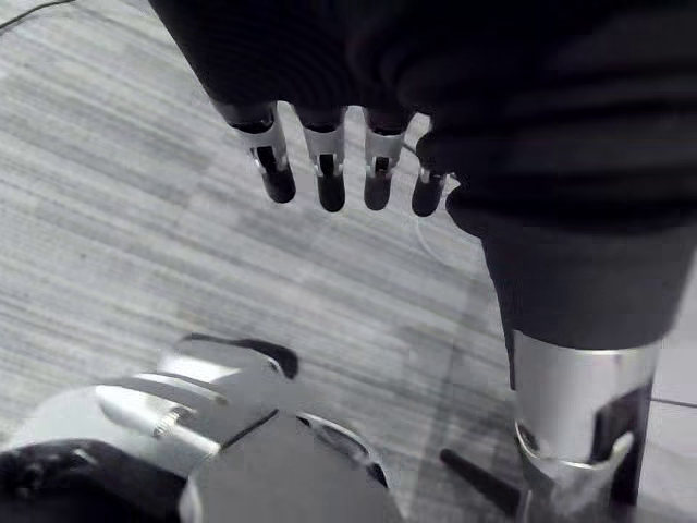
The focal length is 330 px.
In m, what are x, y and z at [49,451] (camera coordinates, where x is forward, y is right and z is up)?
(0.141, -0.138, -0.080)

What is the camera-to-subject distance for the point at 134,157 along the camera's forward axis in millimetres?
558

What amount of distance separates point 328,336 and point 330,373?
0.213ft

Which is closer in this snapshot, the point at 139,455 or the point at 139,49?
the point at 139,455

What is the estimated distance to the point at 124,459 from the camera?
0.159 meters

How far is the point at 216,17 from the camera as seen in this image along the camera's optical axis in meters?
0.066

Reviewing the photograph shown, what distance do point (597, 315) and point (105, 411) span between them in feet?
0.841

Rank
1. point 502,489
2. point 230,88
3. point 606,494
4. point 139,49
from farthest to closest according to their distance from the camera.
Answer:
point 139,49
point 502,489
point 606,494
point 230,88

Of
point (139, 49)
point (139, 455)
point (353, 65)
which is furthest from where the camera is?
point (139, 49)

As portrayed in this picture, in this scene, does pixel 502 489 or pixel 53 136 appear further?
pixel 53 136

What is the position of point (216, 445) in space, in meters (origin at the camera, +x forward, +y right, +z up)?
(0.180, -0.079, -0.096)

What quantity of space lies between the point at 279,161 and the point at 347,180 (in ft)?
1.729

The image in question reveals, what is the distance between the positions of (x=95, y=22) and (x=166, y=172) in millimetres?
313

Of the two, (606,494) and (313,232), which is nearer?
(606,494)

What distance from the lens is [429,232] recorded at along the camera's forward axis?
2.248 feet

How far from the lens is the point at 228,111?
106mm

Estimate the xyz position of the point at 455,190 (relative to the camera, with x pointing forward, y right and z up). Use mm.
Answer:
(71, 21, 18)

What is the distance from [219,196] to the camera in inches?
23.02

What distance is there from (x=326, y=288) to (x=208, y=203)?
0.850 ft

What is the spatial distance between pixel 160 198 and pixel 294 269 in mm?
257

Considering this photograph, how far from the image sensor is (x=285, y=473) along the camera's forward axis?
0.173 meters

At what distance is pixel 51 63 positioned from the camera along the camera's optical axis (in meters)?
0.543

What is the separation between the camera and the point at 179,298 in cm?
53.7
